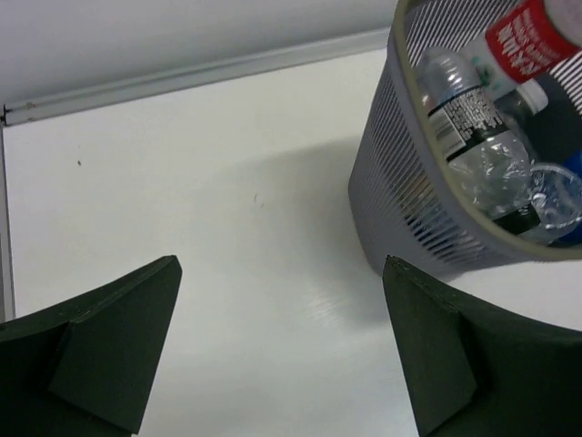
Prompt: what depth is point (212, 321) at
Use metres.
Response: 0.481

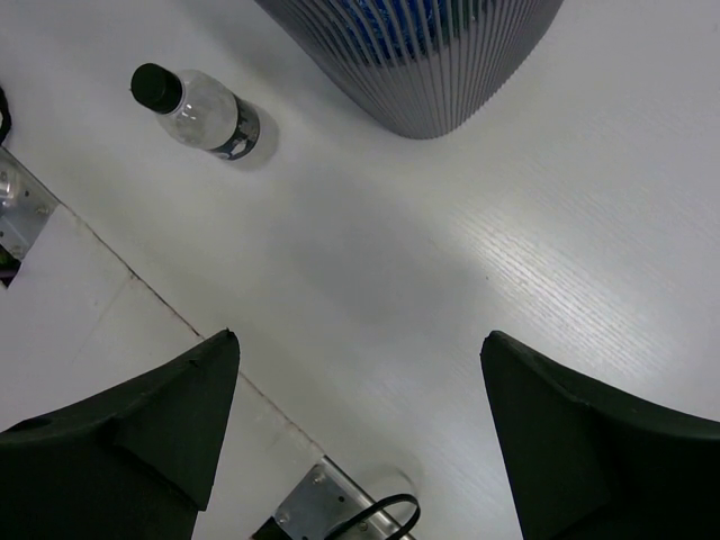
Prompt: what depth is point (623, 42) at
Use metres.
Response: 0.372

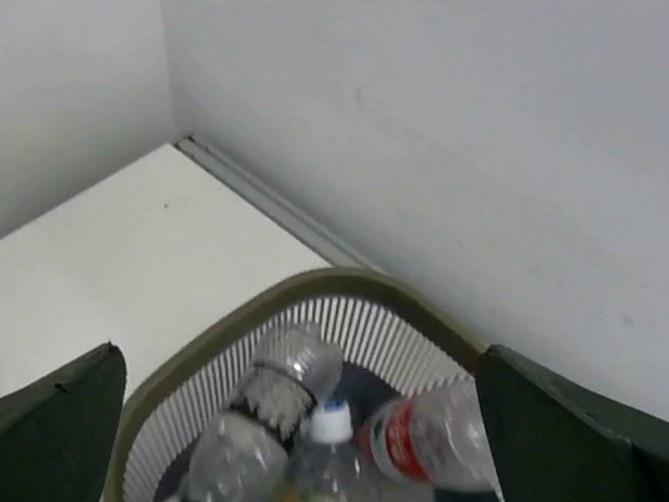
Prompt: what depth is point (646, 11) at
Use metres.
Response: 0.480

